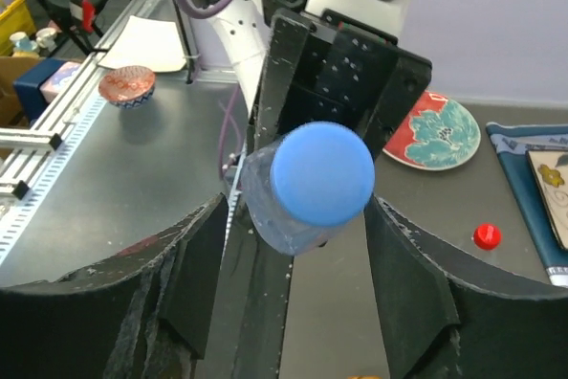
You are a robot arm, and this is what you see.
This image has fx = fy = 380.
Query: If the arms must not cross, with one working from the image's left and the other from its right, which object goes to the right arm, the red cap @ (488, 234) or the blue cap @ (321, 172)?
Result: The red cap
Query: If you trim the photo inward from its left edge, which gets cut off first, the blue cap @ (321, 172) or the red cap @ (488, 234)?
Result: The blue cap
Query: Moving straight at a fixed speed, which of the blue cap @ (321, 172) or the red cap @ (488, 234) would take the camera fewer seconds to touch?
Result: The blue cap
Query: If you slide a card upward over the picture from the bottom, which of the blue cap @ (321, 172) or the red cap @ (488, 234) disappears later?
Result: The blue cap
Query: If the arm drove the camera straight at either of the blue cap @ (321, 172) or the red cap @ (488, 234) at the same speed, which would leave more time to stop before impact?
Result: The red cap
